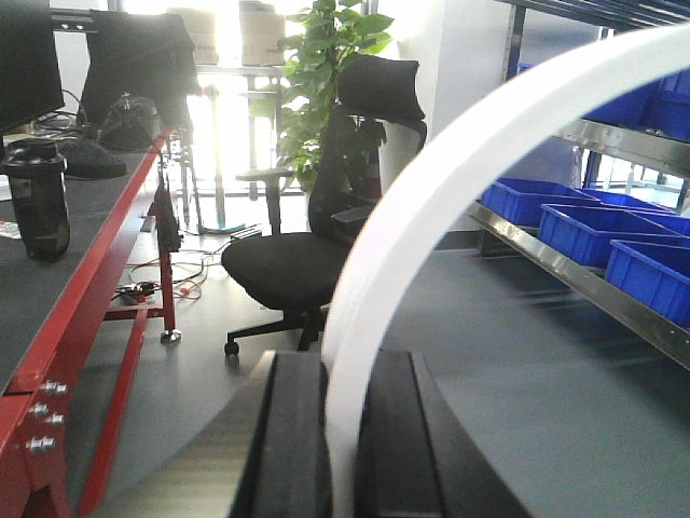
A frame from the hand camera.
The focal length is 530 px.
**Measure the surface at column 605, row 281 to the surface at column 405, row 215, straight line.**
2.20 m

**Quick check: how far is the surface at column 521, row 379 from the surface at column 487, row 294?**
0.75 m

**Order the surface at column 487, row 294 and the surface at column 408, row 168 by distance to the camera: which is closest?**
The surface at column 408, row 168

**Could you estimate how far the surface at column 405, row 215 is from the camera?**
0.08 m

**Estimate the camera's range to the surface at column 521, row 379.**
2.08 m

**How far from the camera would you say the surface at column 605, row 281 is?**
2.03 m

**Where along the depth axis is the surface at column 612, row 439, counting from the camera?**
1.80 m

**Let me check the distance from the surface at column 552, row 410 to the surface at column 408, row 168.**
2.07 m

